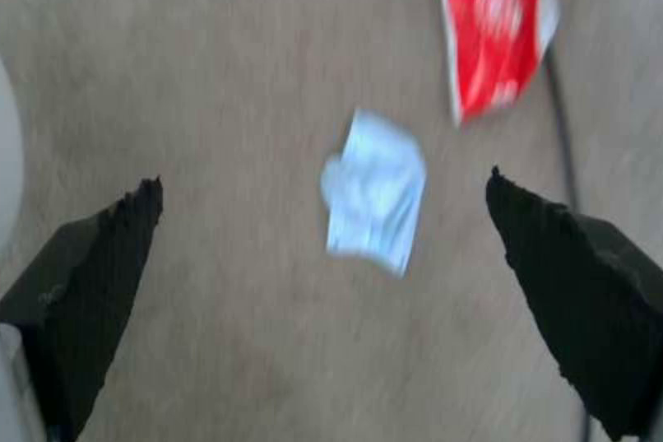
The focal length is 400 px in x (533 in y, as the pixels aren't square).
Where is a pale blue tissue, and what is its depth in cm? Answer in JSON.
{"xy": [374, 202], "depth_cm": 43.8}
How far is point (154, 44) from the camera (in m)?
0.483
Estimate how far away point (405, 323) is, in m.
0.441
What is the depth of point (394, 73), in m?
0.469
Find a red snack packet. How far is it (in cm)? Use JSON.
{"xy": [498, 5], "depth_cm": 44.3}
